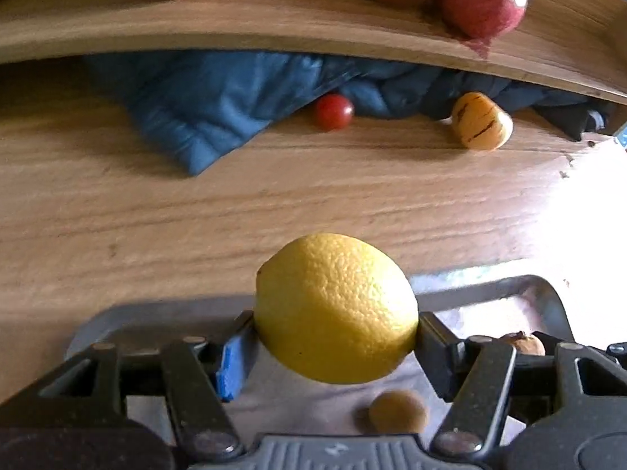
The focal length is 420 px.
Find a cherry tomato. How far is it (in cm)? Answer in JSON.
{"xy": [333, 111], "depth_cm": 26.7}
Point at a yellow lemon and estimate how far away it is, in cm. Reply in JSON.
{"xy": [336, 308], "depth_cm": 12.4}
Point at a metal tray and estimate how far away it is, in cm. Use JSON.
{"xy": [530, 288], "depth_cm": 25.8}
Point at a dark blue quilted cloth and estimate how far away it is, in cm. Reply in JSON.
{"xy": [220, 99], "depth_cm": 22.0}
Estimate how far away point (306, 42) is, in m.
0.22
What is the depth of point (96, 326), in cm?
15.7
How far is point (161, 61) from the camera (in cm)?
21.2
